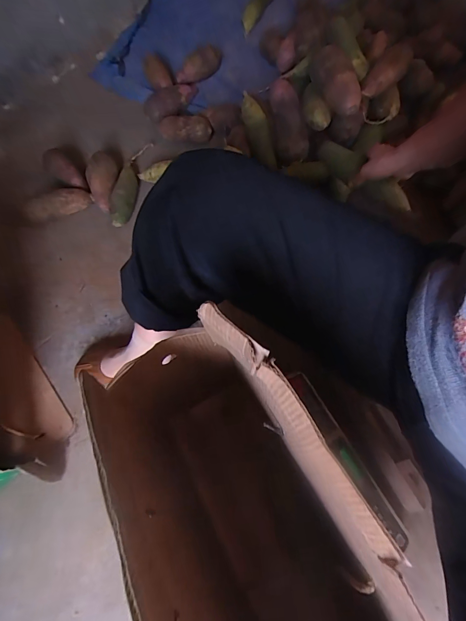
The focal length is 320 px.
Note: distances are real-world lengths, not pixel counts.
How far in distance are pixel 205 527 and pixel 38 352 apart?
20.31 inches

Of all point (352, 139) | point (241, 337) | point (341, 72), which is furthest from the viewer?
point (352, 139)

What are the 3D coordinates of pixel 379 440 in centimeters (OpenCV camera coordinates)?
(26.1, 23.1, 57.2)

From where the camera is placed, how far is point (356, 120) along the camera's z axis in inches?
30.23

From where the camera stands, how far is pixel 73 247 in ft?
2.610

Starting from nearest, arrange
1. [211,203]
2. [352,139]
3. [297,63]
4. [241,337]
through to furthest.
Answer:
1. [241,337]
2. [211,203]
3. [352,139]
4. [297,63]

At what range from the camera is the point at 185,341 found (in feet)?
1.108

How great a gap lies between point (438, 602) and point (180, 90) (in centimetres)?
126.0

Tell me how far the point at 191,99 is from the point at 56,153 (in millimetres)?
424

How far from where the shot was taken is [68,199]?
80.7 centimetres

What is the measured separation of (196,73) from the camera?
1.029m

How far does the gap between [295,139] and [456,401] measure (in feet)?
2.451

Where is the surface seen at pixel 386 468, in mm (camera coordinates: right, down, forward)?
(265, 274, 558)

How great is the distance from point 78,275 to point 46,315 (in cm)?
11.7

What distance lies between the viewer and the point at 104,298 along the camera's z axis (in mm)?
761

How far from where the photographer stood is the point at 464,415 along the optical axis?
0.243 meters

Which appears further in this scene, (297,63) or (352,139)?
(297,63)

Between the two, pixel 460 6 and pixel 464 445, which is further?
pixel 460 6

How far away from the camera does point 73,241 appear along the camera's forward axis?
80.2 centimetres

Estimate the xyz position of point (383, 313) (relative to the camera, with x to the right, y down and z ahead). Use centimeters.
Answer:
(15.7, 0.3, 33.6)

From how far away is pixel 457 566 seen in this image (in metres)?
0.293

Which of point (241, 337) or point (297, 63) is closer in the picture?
point (241, 337)

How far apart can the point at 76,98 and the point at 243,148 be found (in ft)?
2.230
